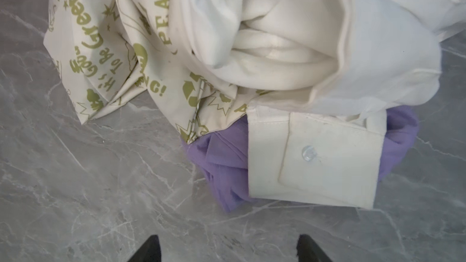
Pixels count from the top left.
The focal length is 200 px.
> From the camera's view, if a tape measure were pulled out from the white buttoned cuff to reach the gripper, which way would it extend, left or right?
Left
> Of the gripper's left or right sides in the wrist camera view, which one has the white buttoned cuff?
Right
